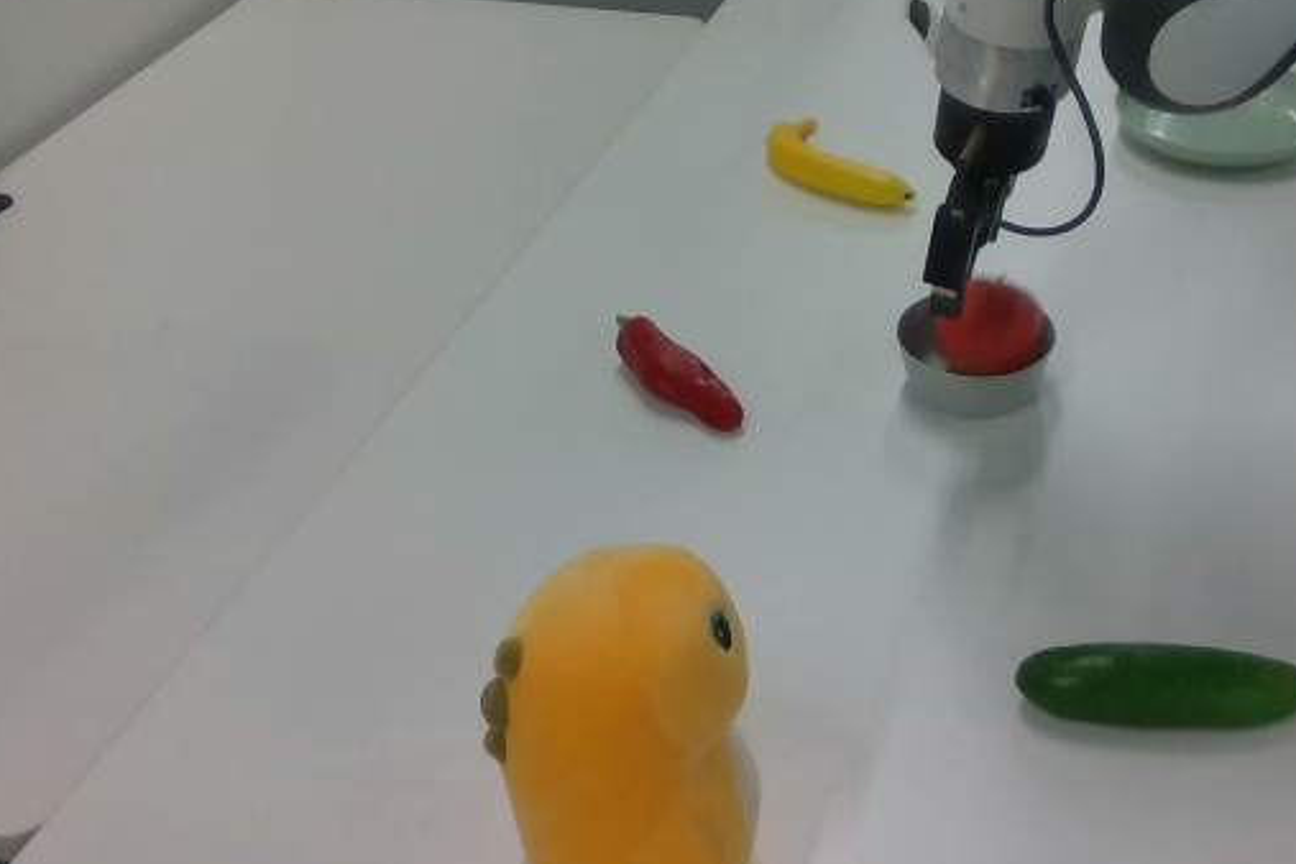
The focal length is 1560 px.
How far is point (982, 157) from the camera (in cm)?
100.2
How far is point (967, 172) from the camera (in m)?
1.015
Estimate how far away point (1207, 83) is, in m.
0.838
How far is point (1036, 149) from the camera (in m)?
1.007
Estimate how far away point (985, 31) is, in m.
0.935
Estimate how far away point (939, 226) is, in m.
1.013
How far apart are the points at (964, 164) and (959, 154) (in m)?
0.008
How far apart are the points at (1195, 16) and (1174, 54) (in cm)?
2.2
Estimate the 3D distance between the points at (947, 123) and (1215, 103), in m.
0.198
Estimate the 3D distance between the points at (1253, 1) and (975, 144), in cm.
22.1
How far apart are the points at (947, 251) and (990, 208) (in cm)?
4.9
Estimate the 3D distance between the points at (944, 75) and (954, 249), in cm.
11.3
